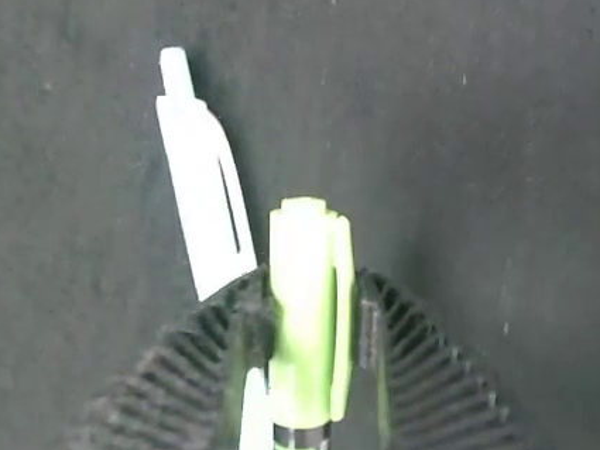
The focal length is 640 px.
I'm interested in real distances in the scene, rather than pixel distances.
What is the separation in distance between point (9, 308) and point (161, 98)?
68 millimetres

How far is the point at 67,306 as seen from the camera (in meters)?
0.17

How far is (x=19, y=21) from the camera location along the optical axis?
15.0cm

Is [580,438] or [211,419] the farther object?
[580,438]

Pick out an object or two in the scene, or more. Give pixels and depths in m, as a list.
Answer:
- green marker (307,251): 0.121 m

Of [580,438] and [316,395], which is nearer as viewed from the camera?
[316,395]

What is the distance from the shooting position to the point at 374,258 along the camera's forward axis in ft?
0.52

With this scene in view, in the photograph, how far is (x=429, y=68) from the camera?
146mm

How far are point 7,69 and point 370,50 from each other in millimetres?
85

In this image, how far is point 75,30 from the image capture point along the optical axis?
15.0cm

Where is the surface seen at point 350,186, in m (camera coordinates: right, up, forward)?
(0.012, 0.009, 0.155)

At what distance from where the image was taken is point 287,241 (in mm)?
122

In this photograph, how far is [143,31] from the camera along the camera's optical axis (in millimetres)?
149

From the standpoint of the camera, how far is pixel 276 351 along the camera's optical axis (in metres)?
0.13

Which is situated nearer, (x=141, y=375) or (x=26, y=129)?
(x=141, y=375)

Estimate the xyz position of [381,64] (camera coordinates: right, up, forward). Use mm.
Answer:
(19, 38, 147)

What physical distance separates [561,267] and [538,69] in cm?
4.9

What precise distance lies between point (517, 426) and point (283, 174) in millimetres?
86
